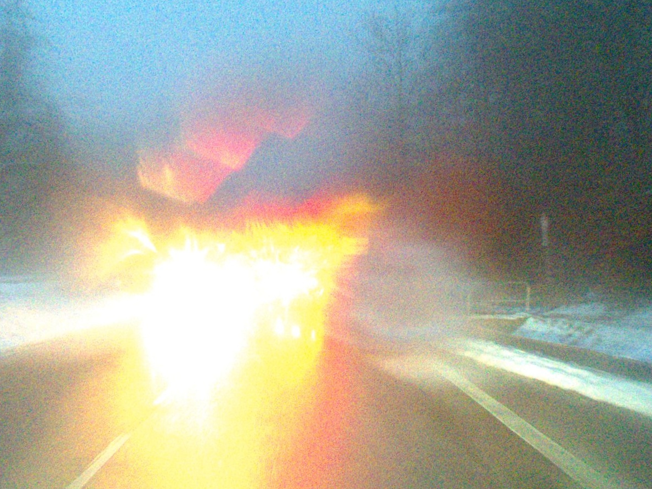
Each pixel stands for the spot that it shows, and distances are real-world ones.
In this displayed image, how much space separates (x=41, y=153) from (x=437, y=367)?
60.2ft

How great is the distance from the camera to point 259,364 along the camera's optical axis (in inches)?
576

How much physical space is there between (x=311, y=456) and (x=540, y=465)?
190 centimetres

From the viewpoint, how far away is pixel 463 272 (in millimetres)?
34993

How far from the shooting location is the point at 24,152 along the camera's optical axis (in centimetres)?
2851

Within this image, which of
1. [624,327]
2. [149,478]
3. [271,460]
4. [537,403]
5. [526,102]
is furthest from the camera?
[526,102]

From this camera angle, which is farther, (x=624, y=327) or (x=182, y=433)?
(x=624, y=327)

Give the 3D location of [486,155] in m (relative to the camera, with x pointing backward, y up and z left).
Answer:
(-36.93, 3.51, -6.64)

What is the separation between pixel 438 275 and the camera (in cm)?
3582

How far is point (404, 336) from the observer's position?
1974 centimetres

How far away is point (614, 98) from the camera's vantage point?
77.5 ft

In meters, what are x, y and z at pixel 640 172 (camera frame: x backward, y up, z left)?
(-22.21, 1.69, -7.81)

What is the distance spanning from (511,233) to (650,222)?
11814mm

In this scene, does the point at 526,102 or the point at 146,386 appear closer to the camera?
the point at 146,386

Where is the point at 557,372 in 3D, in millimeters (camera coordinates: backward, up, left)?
(-12632, -1736, -3291)

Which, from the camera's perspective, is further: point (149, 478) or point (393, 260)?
point (393, 260)

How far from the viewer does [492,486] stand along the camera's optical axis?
6489 mm

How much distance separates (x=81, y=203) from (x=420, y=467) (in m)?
30.1

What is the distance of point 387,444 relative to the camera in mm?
8055

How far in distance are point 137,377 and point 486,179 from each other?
2449cm

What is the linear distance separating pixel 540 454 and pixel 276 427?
260cm

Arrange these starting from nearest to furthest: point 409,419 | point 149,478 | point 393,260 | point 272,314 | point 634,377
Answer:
1. point 149,478
2. point 409,419
3. point 634,377
4. point 272,314
5. point 393,260

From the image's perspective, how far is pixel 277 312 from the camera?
32822mm
